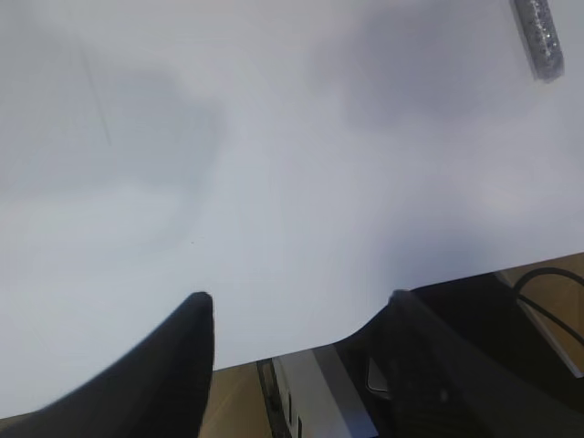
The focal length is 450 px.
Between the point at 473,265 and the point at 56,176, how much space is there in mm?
243

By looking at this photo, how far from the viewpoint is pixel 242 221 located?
25.0 centimetres

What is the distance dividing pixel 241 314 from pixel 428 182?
13.4 cm

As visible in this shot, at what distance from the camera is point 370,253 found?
0.876 feet

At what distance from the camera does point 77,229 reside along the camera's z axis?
0.24 meters

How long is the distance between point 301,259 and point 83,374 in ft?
0.45

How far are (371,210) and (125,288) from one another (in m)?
0.14

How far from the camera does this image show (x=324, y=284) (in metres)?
0.27

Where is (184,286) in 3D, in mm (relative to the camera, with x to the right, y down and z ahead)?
(-60, 47, 253)

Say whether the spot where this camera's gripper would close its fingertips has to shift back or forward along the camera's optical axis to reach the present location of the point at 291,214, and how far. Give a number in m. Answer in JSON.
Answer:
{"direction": "forward", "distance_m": 0.133}

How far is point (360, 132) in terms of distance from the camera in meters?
0.25

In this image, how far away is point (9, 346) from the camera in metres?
0.24

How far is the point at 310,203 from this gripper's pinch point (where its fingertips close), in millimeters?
138

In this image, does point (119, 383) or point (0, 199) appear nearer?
point (119, 383)

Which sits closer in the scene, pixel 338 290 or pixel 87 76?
pixel 87 76

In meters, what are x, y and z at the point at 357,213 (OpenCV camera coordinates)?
(0.038, 0.006, 0.260)

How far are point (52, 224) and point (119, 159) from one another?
49 millimetres

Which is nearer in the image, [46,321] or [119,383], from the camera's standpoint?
[119,383]

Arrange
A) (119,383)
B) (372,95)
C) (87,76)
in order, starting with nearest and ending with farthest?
(119,383)
(87,76)
(372,95)

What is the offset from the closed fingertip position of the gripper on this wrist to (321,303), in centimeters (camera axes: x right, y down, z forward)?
(1.5, 2.8, 14.8)

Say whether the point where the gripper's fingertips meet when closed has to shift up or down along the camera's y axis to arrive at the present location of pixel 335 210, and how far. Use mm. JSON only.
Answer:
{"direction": "up", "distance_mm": 28}

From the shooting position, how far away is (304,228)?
10.11 inches

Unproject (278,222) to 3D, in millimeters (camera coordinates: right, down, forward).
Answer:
(-8, 11, 253)

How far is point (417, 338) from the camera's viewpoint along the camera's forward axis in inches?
3.71

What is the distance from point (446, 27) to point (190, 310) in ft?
0.70

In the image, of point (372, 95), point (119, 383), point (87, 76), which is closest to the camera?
point (119, 383)

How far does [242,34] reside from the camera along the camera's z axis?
229mm
